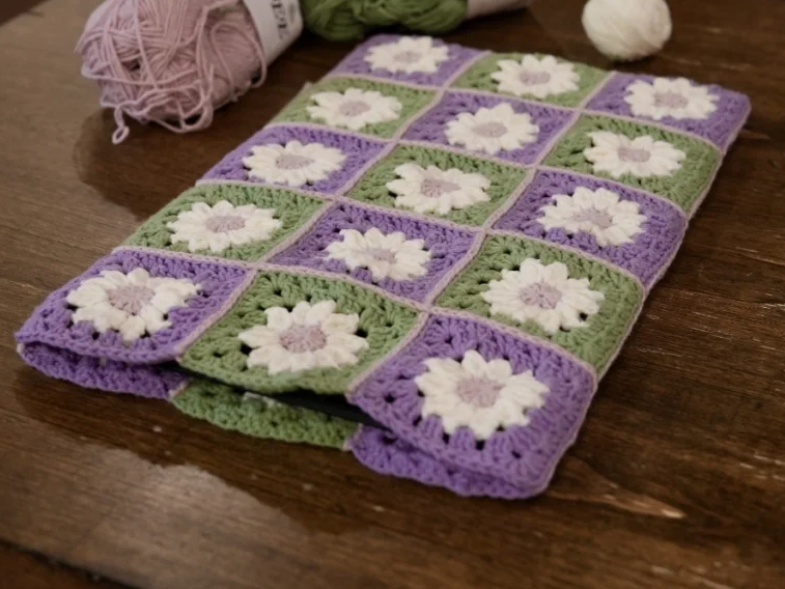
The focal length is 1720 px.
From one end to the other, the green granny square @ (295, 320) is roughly 98 mm.
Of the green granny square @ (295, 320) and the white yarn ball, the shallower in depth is the green granny square.
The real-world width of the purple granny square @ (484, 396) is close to 85 mm.
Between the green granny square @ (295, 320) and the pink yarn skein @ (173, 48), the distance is 214 mm.
